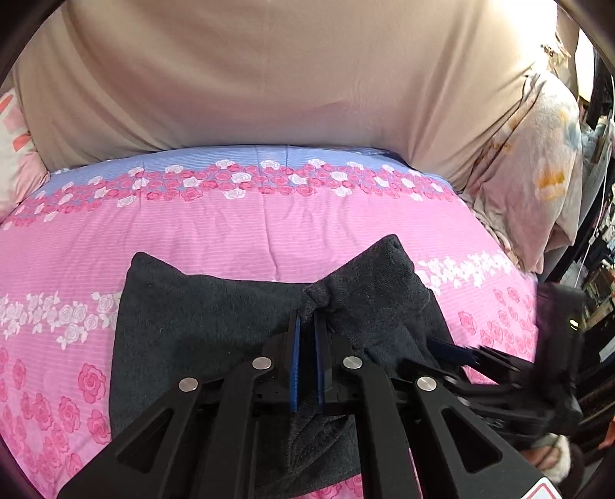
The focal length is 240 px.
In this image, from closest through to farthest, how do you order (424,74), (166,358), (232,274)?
1. (166,358)
2. (232,274)
3. (424,74)

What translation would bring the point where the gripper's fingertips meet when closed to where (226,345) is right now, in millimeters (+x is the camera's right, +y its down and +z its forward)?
(-58, 28, 24)

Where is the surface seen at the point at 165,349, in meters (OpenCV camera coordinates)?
(-0.104, 0.067, 0.142)

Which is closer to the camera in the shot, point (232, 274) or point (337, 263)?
point (232, 274)

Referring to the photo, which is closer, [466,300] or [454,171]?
[466,300]

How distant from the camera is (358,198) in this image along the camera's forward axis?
1.394 ft

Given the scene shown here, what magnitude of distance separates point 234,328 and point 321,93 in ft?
1.438

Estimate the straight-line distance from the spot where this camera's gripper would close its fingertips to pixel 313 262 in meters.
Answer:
0.162

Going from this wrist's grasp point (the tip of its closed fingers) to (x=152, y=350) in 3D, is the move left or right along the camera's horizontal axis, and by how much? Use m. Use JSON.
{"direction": "left", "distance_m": 0.114}

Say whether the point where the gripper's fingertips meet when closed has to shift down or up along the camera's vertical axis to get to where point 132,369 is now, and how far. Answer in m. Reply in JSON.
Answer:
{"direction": "down", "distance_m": 0.045}

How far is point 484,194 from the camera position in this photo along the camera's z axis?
560 millimetres

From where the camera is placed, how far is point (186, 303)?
0.564ft

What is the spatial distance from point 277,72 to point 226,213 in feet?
0.894

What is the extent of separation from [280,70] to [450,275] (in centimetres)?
45.1

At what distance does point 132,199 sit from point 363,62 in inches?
19.22

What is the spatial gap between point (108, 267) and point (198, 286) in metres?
0.155

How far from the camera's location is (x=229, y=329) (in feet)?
0.540

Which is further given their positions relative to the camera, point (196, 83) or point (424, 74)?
point (424, 74)

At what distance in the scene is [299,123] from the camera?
1.477ft

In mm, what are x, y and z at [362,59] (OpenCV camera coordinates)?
(104, -380, 327)

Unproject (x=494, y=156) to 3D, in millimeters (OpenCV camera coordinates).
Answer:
(557, -303, 493)

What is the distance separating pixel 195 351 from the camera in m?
0.146

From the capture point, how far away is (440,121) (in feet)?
1.513

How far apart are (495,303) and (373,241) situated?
25.0cm

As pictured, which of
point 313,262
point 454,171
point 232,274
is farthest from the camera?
point 454,171

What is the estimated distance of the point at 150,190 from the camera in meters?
0.331

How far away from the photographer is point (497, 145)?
18.51 inches
